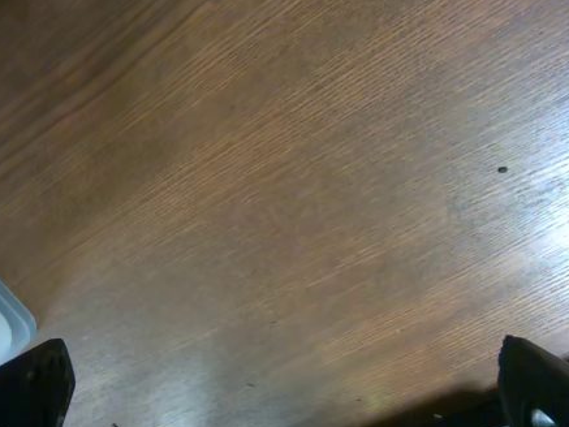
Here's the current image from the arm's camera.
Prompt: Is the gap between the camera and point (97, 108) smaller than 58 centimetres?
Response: Yes.

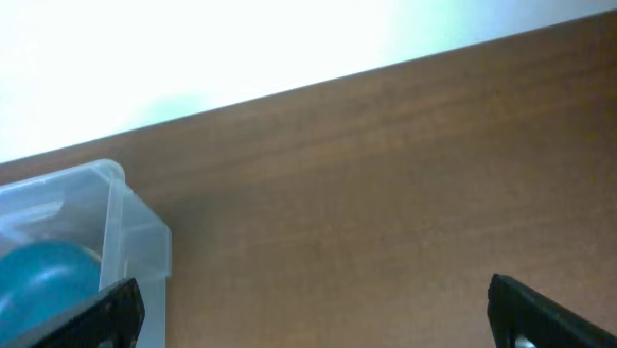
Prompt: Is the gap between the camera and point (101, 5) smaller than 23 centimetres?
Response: No.

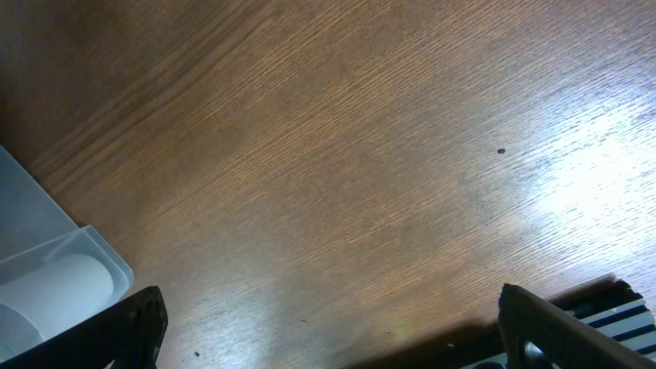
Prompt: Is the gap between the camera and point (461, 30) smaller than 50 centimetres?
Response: Yes.

